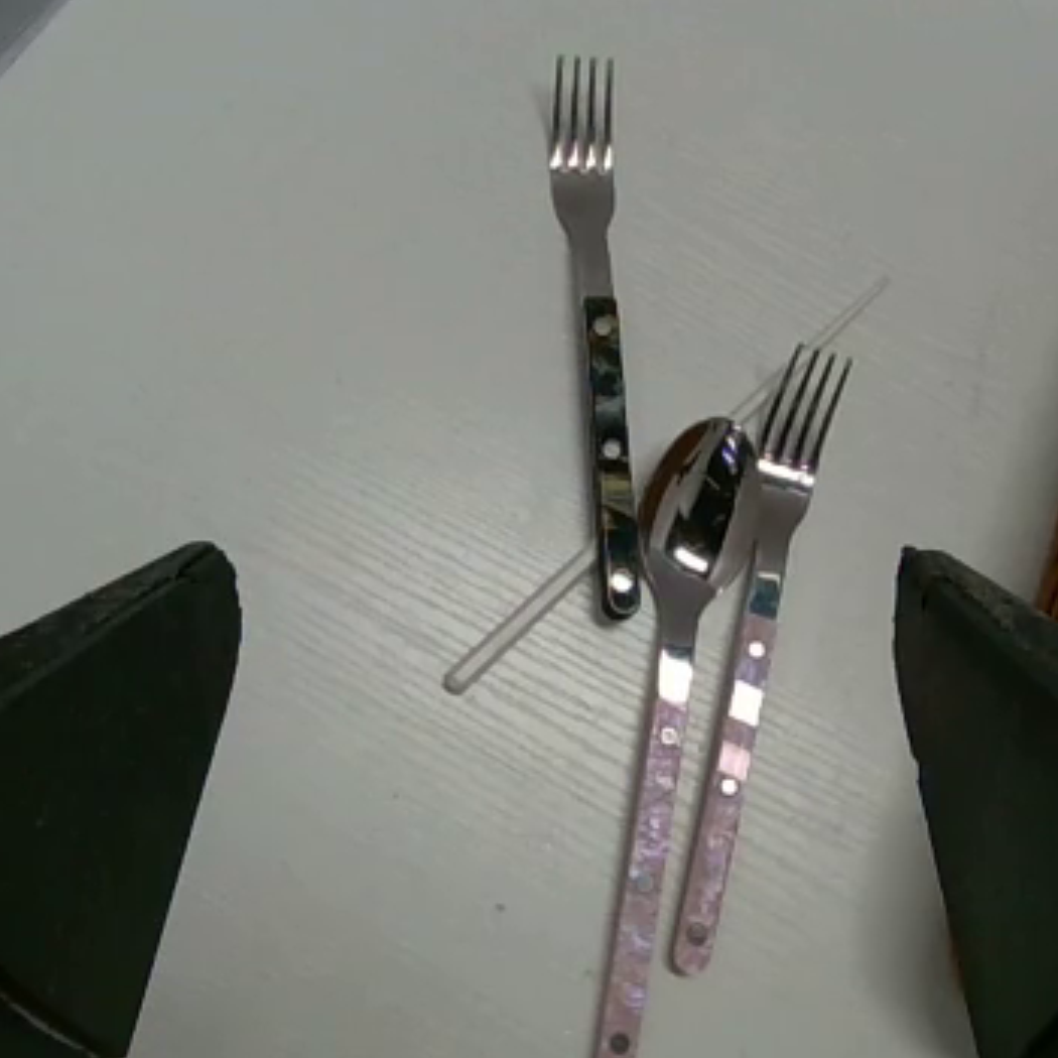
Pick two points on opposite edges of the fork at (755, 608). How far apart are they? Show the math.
Actual size: about 22.0 cm
Edge pixels: (672, 961), (817, 352)
Size in pixels = sqrt((817 - 672)^2 + (961 - 352)^2) = 626 px
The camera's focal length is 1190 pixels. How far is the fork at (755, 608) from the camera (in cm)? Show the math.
Depth = focal length * actual size / size in pixels = 1190 * 22.0 / 626 = 41.8 cm
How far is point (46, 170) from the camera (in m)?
0.413
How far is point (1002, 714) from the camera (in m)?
0.107
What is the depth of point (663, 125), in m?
0.471
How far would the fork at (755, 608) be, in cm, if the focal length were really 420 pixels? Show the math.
Depth = focal length * actual size / size in pixels = 420 * 22.0 / 626 = 14.8 cm
